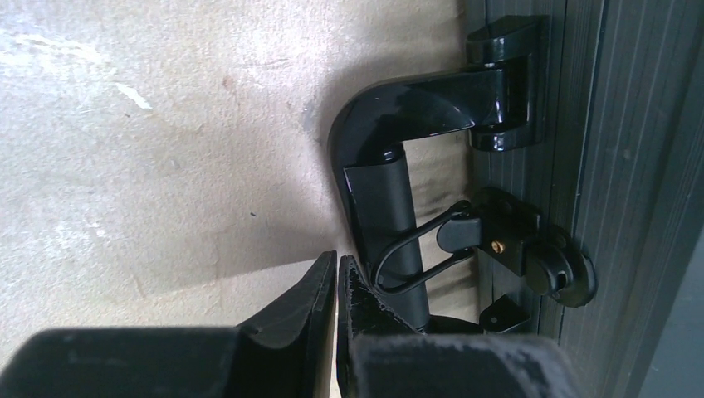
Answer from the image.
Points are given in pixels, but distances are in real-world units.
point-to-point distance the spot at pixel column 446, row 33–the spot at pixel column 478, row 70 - 0.040 m
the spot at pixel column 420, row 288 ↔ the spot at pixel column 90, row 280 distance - 0.125 m
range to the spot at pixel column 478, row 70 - 0.103 m
